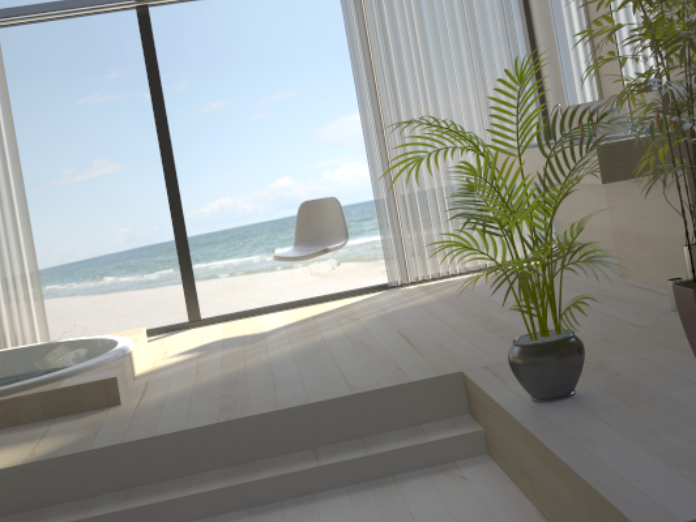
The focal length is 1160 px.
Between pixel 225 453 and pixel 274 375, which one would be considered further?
pixel 274 375

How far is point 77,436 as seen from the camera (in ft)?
15.7

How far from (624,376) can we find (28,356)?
387cm

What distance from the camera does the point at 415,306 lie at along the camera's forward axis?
664 cm

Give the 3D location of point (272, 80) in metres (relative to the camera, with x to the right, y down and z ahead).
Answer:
(-1.15, -2.75, 17.56)

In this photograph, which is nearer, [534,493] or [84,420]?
[534,493]

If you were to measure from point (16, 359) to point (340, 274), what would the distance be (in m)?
11.2

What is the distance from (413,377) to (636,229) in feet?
5.97

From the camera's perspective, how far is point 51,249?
56.2 feet

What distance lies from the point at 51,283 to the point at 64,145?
78.3 inches

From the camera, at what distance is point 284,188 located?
17.7 m

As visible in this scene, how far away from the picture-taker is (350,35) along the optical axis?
7.34 meters

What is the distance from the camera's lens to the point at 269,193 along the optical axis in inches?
698

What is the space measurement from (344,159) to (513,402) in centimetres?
1390

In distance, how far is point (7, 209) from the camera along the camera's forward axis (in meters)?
7.24

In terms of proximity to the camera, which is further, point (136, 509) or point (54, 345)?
point (54, 345)

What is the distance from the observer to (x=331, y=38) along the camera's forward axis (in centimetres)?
1752

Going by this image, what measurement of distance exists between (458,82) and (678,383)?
159 inches

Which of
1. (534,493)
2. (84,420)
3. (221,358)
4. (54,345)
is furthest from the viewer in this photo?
(54,345)

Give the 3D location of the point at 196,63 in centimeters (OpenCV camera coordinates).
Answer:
(-228, -298, 1746)

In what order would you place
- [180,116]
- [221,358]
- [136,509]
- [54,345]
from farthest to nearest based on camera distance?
1. [180,116]
2. [54,345]
3. [221,358]
4. [136,509]

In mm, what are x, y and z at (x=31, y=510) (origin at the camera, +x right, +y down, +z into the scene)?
(-1142, 899, 4490)

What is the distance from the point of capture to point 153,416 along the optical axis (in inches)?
193
